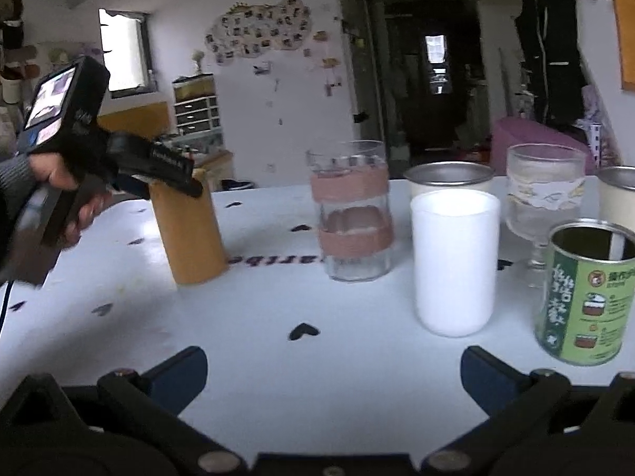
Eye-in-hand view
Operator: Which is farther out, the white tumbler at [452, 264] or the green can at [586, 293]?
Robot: the white tumbler
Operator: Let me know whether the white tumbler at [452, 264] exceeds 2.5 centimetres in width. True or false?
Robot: true
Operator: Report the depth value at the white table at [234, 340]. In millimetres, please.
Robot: approximately 318 millimetres
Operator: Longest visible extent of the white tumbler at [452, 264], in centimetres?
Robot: approximately 11.2 centimetres
